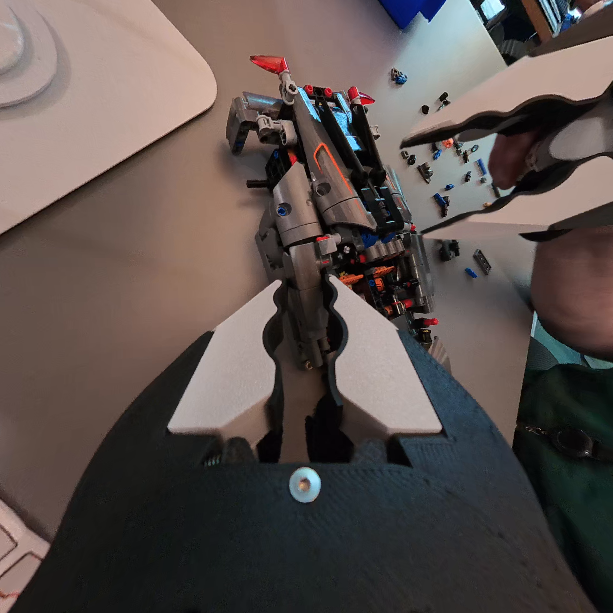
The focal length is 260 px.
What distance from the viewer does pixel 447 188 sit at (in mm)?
314

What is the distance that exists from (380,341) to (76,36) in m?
0.24

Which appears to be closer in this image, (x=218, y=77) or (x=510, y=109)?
(x=510, y=109)

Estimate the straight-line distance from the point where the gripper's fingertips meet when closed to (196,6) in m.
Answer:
0.23

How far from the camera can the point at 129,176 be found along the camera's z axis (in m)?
0.15

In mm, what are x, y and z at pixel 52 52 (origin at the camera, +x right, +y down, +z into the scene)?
(-135, -135, 137)

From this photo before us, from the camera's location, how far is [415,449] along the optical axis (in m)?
0.06

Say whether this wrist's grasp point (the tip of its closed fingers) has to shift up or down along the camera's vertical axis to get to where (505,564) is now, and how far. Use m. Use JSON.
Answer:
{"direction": "down", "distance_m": 0.056}

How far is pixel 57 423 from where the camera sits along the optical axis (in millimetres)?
120

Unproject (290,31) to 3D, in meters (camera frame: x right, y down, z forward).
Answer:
(-0.015, -0.252, 0.236)

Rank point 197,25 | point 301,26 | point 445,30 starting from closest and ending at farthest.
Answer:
point 197,25, point 301,26, point 445,30

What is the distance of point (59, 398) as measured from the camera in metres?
0.12

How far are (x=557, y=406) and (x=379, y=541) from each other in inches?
15.66

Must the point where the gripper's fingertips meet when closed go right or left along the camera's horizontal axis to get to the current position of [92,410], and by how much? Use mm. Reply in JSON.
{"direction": "left", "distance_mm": 105}

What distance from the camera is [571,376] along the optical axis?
331mm

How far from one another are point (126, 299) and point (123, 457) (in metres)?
0.11

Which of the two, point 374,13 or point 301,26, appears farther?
point 374,13

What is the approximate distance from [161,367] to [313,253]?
0.348 ft

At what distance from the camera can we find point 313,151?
15.5cm

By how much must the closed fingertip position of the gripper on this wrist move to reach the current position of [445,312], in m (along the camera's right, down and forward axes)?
(0.149, 0.022, 0.124)

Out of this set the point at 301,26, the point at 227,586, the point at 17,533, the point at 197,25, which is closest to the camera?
the point at 227,586

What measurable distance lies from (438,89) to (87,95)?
40.8 cm

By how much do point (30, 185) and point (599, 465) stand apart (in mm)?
495

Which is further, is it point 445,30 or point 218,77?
point 445,30

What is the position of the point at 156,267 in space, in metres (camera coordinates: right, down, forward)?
(-0.088, -0.023, 0.151)

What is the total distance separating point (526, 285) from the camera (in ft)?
1.25

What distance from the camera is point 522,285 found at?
37.3 centimetres
